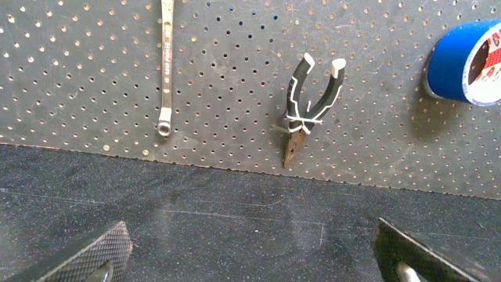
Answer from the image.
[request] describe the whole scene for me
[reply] A grey perforated board fills the top half, with a metal wrench, a pair of pliers and a tape roll on it. Below it is a dark, scratched surface that looks empty. Parts of two gripper fingers poke in at the bottom left and right corners.
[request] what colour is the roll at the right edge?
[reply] The roll is blue on the outside.
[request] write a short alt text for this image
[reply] Hand tools and a roll of tape on a perforated board above a dark, scuffed work surface.
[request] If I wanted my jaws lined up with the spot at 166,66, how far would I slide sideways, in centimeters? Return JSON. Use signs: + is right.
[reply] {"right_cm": -11.0}
